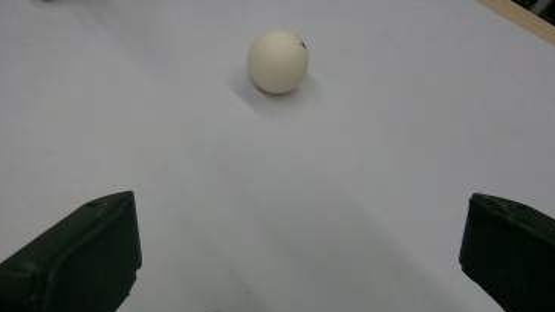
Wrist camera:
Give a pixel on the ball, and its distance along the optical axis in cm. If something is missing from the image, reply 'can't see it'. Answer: (277, 61), 20.1 centimetres
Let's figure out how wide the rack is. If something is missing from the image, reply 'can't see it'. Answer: can't see it
